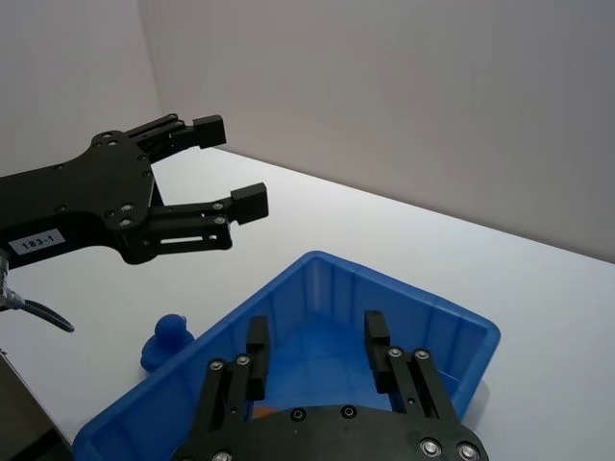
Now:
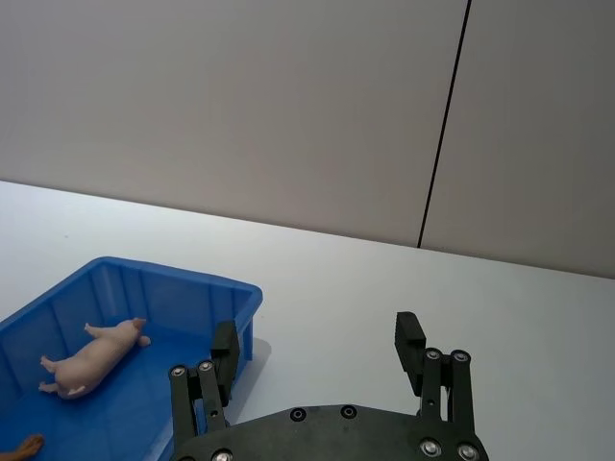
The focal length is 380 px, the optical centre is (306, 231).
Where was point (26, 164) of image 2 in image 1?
[238, 134]
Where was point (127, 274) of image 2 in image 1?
[338, 273]
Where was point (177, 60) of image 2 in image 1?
[401, 30]
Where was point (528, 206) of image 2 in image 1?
out of view
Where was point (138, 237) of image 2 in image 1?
[335, 220]
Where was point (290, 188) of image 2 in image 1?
[514, 186]
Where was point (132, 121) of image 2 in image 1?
[340, 97]
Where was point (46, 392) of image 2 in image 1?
hidden
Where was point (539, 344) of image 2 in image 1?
out of view
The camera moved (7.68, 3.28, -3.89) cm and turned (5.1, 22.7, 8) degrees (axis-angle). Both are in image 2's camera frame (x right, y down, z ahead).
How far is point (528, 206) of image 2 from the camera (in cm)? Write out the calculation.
In image 1: out of view, so can't triangulate
Estimated depth ≈ 50.3 cm
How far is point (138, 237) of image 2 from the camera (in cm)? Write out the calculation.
In image 1: (335, 220)
Lens distortion: small
Corrected for the turn = (335, 220) rotated by (-5.1, -22.7, -8) degrees = (181, 261)
Parallax in x = 181 − 138 = 43 px
Pixels from centre = 181 − 306 = -125 px
Depth = (focal length × move right − pixels from centre × move ahead) / parallax = (380 × 7.68 − (-125) × (-3.89)) / 43 = (2918.4 − 486.25) / 43 = 2432.15 / 43 = 56.6 cm
